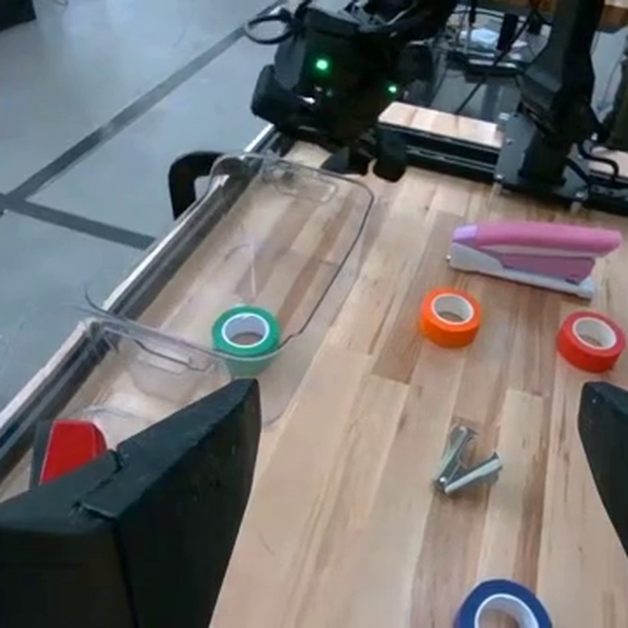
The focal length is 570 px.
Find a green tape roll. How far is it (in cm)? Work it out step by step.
Location: (246, 320)
Edge pixels: (223, 355), (276, 321)
Apparent size = √((276 − 223)² + (355 − 321)²) = 63 px
Real size ≈ 5.7 cm
Depth = focal length × real size ÷ apparent size = 570 × 5.7 ÷ 63 = 51.6 cm
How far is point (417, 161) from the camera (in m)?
0.81
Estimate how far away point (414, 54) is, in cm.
53.3
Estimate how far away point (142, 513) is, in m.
0.06
